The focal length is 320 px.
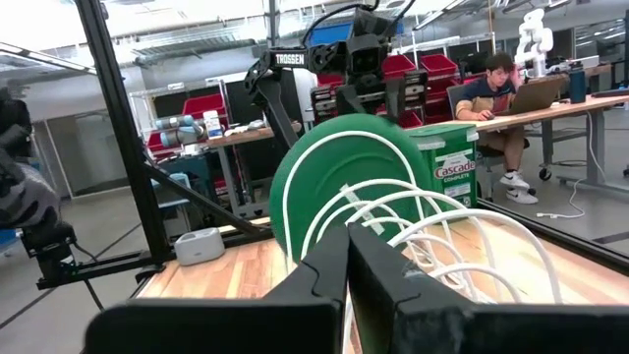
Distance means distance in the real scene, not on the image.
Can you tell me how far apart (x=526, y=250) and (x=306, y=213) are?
15.10 inches

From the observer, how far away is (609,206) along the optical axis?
7.903 feet

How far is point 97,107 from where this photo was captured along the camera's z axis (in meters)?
4.502

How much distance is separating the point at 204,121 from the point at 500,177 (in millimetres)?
2854

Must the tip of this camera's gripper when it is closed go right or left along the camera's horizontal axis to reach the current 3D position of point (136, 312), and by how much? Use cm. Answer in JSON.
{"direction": "left", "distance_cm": 3.0}

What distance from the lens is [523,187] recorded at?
108.25 inches

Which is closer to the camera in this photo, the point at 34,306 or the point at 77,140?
the point at 34,306

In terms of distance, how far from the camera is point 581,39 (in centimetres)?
437.2

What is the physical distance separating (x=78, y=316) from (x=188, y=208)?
1.095m

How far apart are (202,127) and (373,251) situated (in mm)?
3012

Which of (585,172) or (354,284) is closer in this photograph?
(354,284)

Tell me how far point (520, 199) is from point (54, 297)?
418.9 centimetres

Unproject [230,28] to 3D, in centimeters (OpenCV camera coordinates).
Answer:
(-126.5, -223.6, 468.3)

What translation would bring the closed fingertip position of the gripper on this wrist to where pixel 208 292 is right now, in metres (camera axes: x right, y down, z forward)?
(-0.205, 0.188, 0.466)

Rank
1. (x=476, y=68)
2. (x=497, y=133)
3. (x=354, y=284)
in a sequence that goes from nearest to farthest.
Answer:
1. (x=354, y=284)
2. (x=497, y=133)
3. (x=476, y=68)

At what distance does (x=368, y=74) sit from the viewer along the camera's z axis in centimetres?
50.8

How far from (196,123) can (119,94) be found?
223.3cm

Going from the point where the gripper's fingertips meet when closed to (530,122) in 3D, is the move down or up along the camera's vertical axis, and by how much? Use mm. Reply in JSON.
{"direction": "up", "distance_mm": 417}

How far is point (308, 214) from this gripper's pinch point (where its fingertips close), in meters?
0.294

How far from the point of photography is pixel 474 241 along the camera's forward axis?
1.900 feet

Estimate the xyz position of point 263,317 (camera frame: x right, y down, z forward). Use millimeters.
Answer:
(-6, 15, 34)

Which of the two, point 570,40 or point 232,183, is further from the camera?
point 570,40

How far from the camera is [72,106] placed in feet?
14.431

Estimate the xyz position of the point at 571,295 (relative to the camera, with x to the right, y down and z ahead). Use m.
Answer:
(0.321, 0.146, 0.395)

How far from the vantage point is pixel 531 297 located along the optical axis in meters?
0.406

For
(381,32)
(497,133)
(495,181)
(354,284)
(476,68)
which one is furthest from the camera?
(476,68)

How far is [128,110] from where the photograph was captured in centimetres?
70.6
